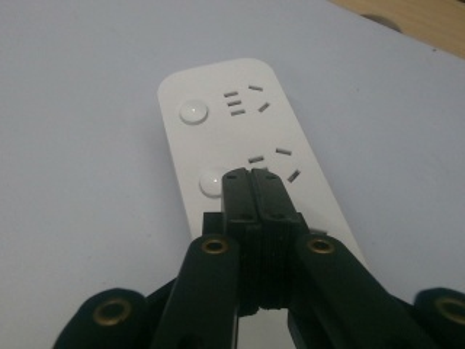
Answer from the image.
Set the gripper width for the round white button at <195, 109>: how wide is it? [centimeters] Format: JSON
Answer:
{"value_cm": 1.4}
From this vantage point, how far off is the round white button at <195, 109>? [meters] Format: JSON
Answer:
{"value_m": 0.164}
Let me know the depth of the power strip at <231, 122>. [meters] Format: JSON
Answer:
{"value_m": 0.162}
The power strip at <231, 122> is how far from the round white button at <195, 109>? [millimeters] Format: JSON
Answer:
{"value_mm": 20}
